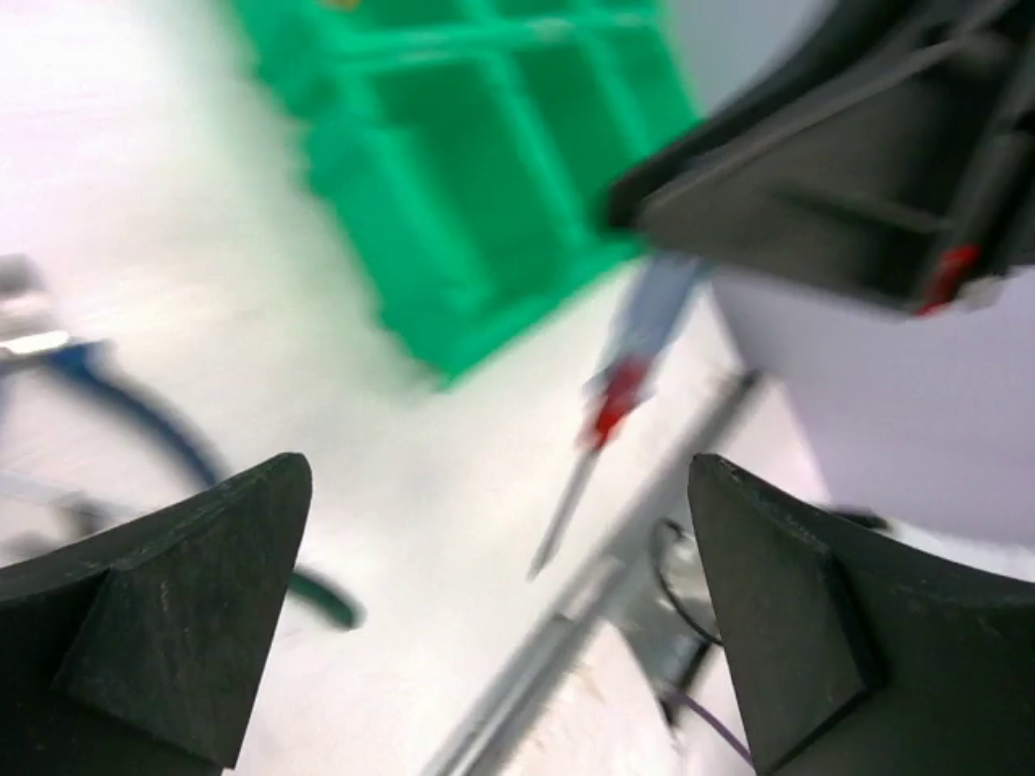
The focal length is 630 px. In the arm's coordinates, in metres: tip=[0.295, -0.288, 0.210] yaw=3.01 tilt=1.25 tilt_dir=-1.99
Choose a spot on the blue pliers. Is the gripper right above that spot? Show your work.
Blue pliers: at (34, 338)
Where the gripper would land: (225, 515)
Error right in the image: about -0.086 m
Error up in the image: about 0.068 m
Image right, in the arm's axes = (cos(yaw), sin(yaw)) = (cos(3.01), sin(3.01)) = (-0.991, 0.131)
Image up, in the arm's axes = (-sin(yaw), cos(yaw)) = (-0.131, -0.991)
Move = error right * image right + error up * image up = -0.086 * (-0.991, 0.131) + 0.068 * (-0.131, -0.991) = (0.076, -0.079) m
Target = tip + move = (0.295, -0.288) + (0.076, -0.079) = (0.371, -0.367) m
Length of the move = sqrt(0.076^2 + (-0.079)^2) = 0.110 m
Lined up (within 0.02 m)? 0.110 >= 0.02, so no
